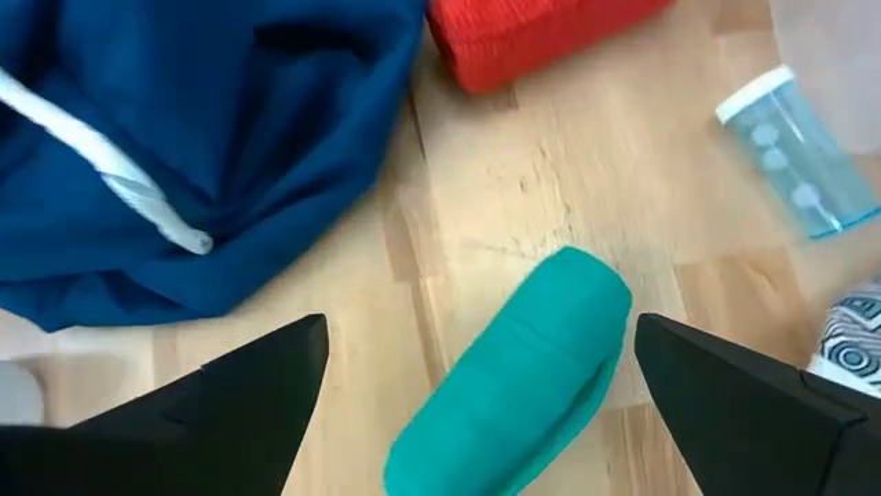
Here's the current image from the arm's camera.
[request] Considering only straight-line distance, is the green roll seen at column 515, row 401 more than 3 centimetres from the gripper's fingertips?
[reply] yep
[request] What camera-frame translation would place the green roll seen at column 515, row 401 exactly where the red bandage roll seen at column 500, row 36 is (left/right, up/down, forward/back)? Measure in cm. Roughly is fine.
[reply] left: 0 centimetres, up: 13 centimetres and forward: 3 centimetres
